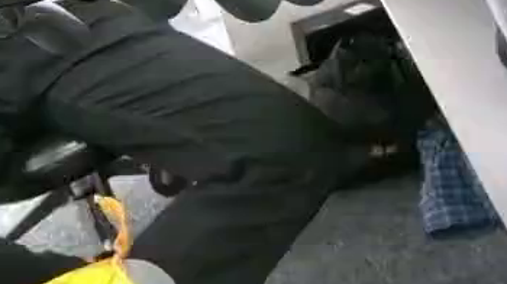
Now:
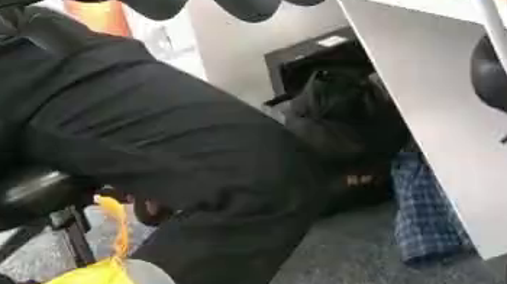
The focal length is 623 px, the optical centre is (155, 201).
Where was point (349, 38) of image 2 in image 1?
[376, 6]
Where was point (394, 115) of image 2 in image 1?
[421, 85]
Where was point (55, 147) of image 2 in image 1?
[73, 117]
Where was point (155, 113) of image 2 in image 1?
[171, 83]
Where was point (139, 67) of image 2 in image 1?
[156, 38]
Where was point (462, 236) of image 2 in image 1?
[488, 208]
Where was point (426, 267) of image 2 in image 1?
[450, 239]
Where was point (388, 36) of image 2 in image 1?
[415, 4]
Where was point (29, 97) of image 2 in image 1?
[47, 68]
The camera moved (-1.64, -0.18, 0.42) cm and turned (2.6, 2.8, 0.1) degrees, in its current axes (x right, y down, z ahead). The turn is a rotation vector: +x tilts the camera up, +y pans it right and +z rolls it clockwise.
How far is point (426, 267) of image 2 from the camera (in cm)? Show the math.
In image 1: (450, 239)
Lens distortion: small
Corrected for the turn = (450, 239) rotated by (-2.6, -2.8, -0.1) degrees = (415, 266)
Shift in x = 415 - 426 = -11 px
Pixels from centre = 415 - 155 = 260 px
Depth = (focal length × move right - pixels from centre × move ahead) / shift = (623 × (-1.64) - 260 × 0.42) / (-11) = (-1021.72 - 109.2) / (-11) = -1130.92 / (-11) = 102.8 cm
